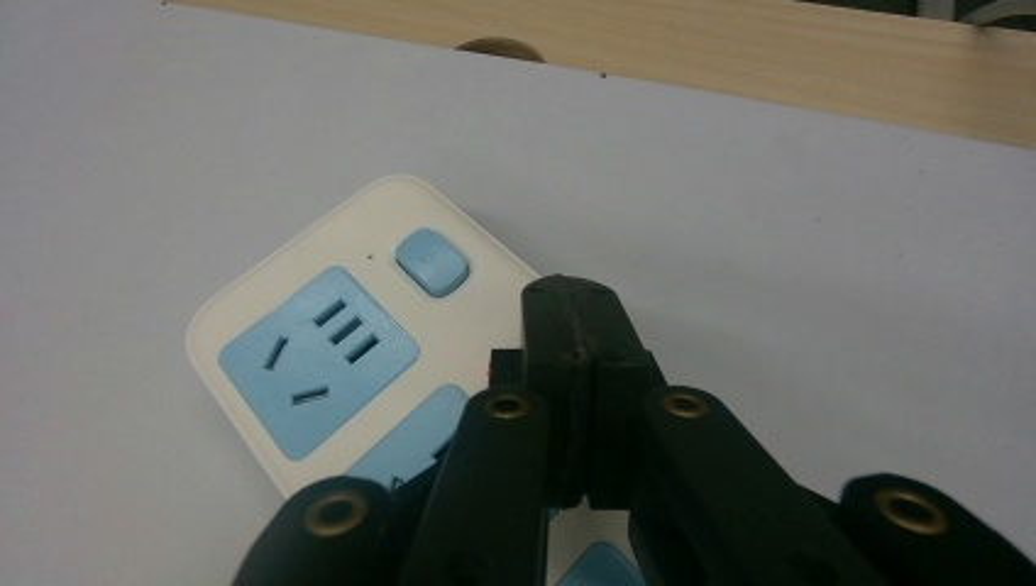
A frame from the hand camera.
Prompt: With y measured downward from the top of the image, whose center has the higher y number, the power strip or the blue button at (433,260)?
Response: the power strip

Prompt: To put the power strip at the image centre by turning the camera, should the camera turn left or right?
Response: left

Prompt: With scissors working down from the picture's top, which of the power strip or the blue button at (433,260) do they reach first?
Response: the blue button

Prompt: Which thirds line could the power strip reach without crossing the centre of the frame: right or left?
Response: left

